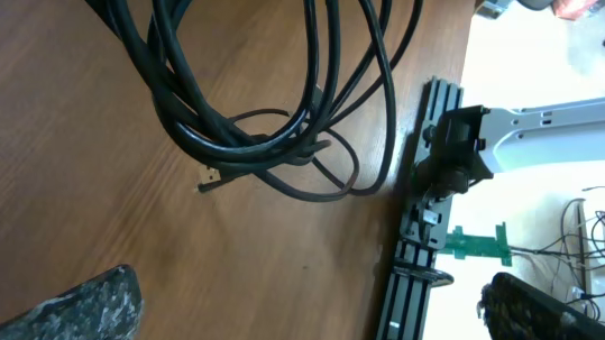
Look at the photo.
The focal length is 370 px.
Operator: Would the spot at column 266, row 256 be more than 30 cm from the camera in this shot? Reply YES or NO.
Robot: YES.
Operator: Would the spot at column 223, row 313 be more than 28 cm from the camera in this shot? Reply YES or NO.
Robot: YES.
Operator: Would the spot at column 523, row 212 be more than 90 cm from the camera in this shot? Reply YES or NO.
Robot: YES.
